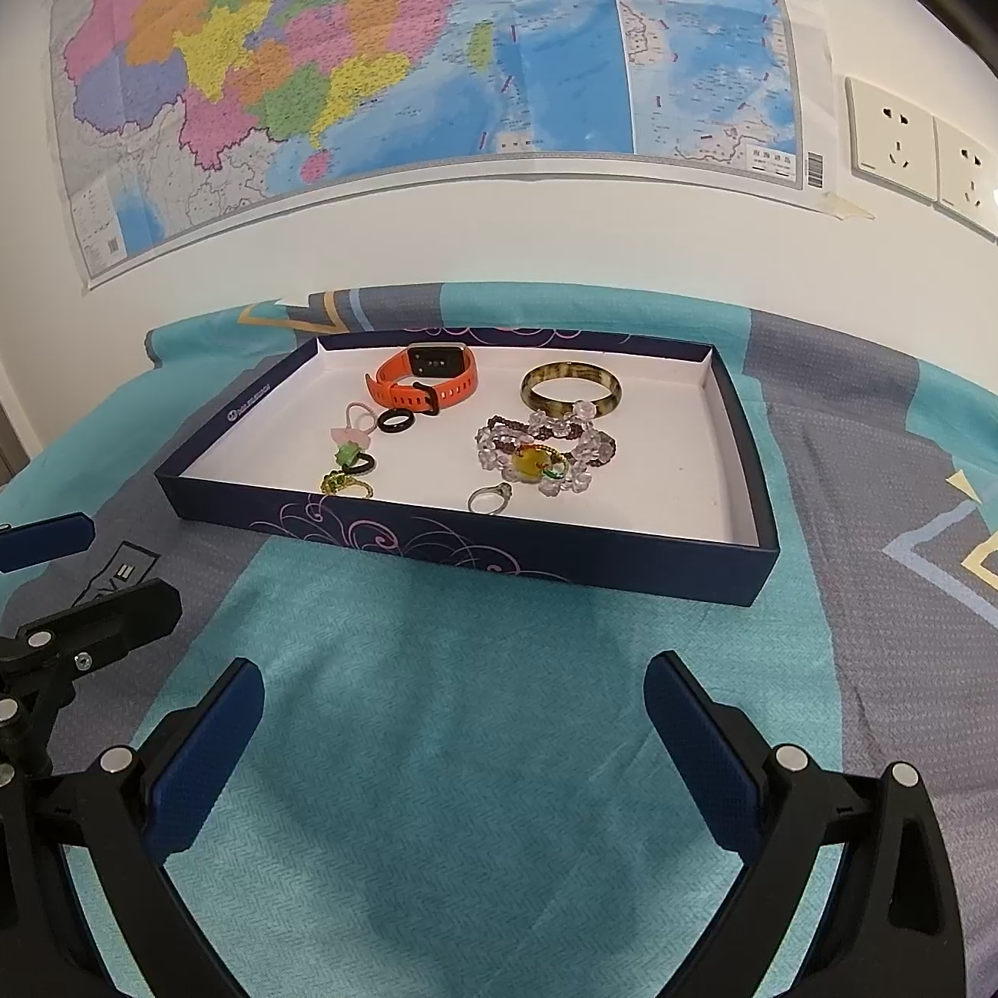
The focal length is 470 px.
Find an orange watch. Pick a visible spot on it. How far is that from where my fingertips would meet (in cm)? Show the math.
Where the fingertips would meet: pixel (456, 659), depth ≈ 12.9 cm
Orange watch: pixel (449, 361), depth ≈ 30.2 cm
Forward = object depth - fingertip depth = 30.2 - 12.9 = 17.3 cm
Right of the fingertips ≈ -0.3 cm
Down from the fingertips ≈ -14.9 cm
Total distance = √(forward² + right² + down²) = √(17.3² + (-0.3)² + (-14.9)²) = 22.8 cm
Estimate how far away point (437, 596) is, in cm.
18.0
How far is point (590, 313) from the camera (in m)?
0.325
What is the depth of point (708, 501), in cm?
19.6
